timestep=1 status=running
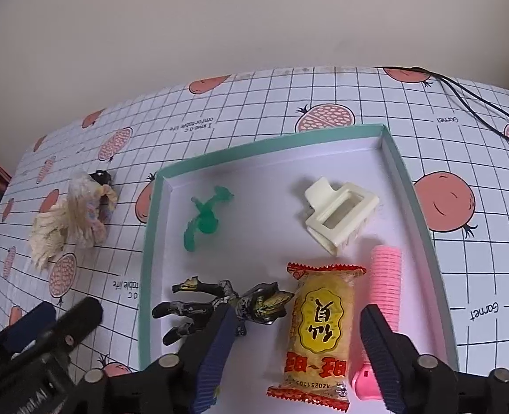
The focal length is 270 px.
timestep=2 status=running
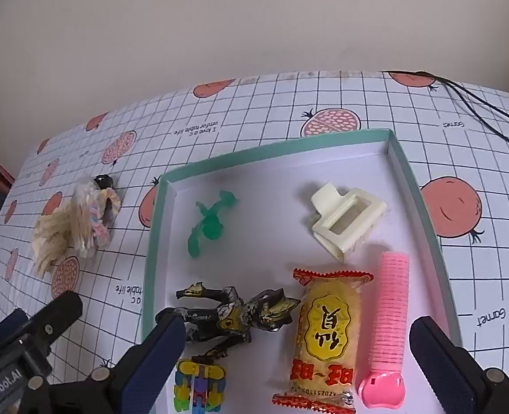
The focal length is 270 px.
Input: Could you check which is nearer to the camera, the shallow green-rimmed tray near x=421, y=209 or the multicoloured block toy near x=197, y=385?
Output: multicoloured block toy
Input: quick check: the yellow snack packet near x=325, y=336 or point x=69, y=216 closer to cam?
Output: yellow snack packet near x=325, y=336
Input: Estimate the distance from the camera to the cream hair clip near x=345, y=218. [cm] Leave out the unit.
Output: 19.2
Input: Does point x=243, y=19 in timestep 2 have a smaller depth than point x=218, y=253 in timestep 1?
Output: Nope
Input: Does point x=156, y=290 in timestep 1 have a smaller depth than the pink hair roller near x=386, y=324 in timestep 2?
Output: Nope
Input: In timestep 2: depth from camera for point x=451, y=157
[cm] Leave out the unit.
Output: 21.9
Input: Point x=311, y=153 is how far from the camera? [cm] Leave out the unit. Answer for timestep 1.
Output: 25.6
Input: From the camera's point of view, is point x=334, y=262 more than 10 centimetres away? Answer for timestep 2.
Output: Yep
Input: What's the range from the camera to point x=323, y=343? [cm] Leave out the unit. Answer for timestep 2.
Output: 14.9
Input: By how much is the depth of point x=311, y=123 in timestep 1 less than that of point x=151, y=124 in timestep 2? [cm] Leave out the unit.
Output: 11.1
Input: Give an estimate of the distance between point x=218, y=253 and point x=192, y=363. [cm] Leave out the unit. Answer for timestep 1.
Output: 16.2
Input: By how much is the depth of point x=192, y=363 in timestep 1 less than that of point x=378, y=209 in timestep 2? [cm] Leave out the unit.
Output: 10.5
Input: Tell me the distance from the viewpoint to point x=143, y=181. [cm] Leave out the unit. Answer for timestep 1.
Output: 32.2
